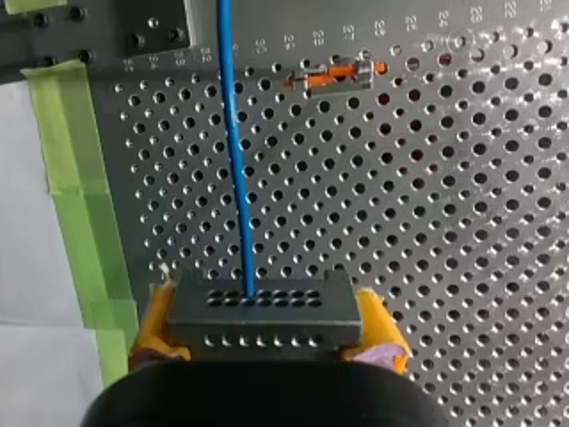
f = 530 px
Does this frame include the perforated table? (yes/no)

Yes.

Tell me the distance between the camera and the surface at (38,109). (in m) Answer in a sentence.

The surface at (38,109) is at a depth of 0.412 m.

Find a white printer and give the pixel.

I can't answer that: there isn't a white printer in the photo.

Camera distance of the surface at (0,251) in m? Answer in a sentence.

The scene depth at the surface at (0,251) is 0.454 m.

